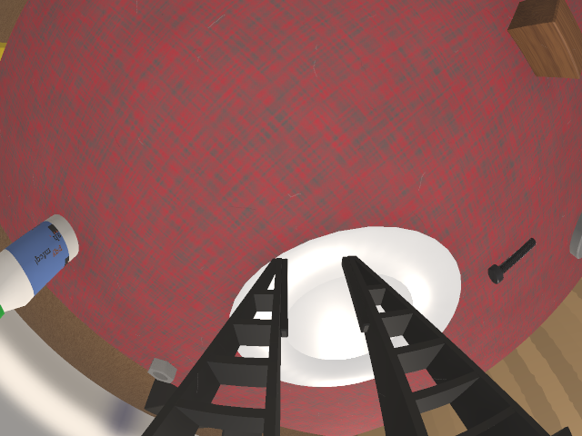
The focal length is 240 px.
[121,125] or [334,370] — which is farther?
[334,370]

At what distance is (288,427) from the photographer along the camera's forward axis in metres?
0.328

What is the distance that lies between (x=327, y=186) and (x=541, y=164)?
214 mm

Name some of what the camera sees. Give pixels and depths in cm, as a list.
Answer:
- bottle (39,261): 10.8 cm
- nut (163,369): 21.3 cm
- bolt (498,271): 15.7 cm
- plate (329,309): 17.7 cm

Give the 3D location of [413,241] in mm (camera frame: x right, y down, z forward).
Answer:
(79, 15, 140)

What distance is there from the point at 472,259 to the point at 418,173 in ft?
0.352

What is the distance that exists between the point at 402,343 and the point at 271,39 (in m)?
0.271

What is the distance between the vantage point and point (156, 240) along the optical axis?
6.08 inches

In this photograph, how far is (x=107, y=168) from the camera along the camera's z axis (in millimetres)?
131

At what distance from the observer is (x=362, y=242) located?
140 mm

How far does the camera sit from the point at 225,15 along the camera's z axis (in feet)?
0.316

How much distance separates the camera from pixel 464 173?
0.444ft

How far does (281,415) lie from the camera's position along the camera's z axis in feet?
0.964

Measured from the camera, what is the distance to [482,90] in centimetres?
11.0

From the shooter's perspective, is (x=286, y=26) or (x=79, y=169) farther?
(x=79, y=169)

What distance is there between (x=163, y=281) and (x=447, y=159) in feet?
0.759

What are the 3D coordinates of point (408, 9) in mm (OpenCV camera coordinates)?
(72, -127, 92)
